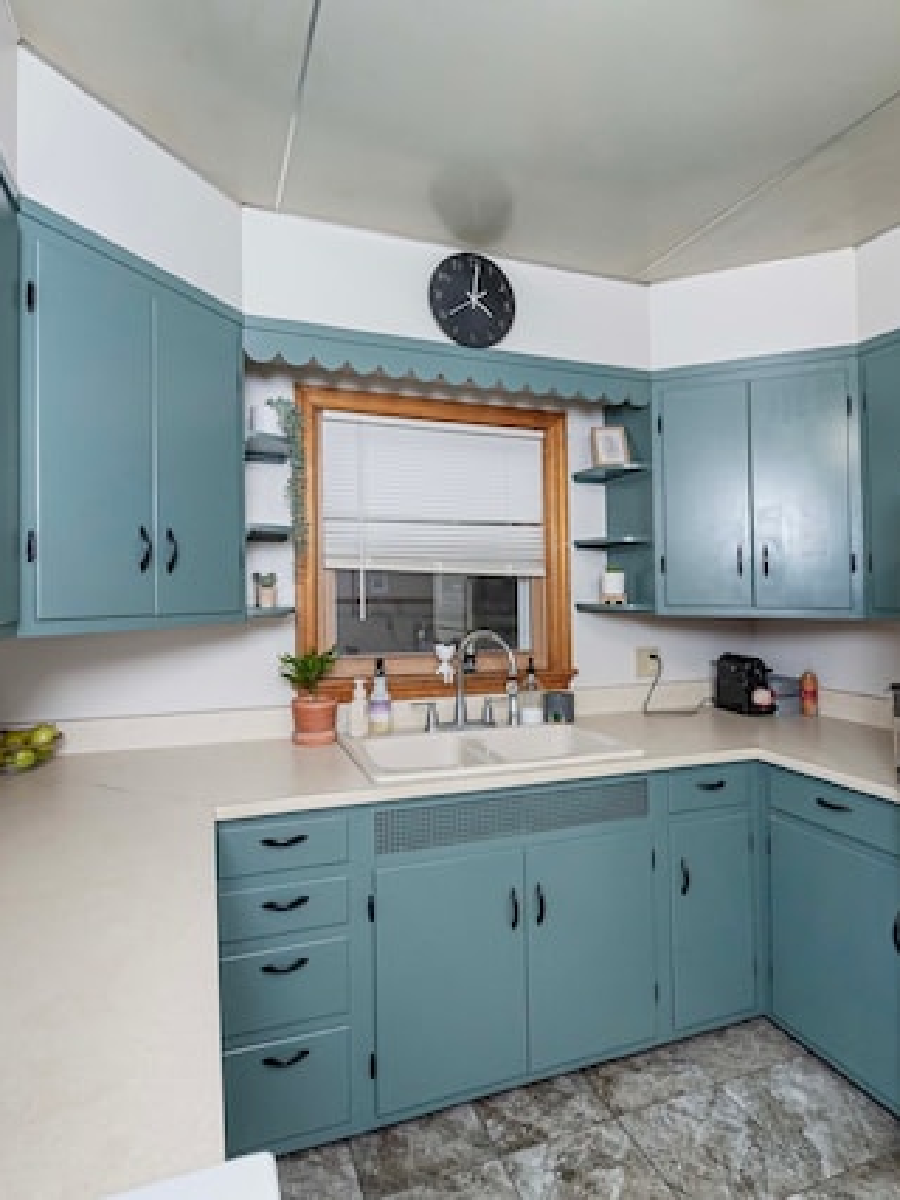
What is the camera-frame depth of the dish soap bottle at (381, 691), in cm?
220.7
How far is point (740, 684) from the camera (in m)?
2.584
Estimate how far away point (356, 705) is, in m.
2.186
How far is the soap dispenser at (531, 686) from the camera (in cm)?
244.5
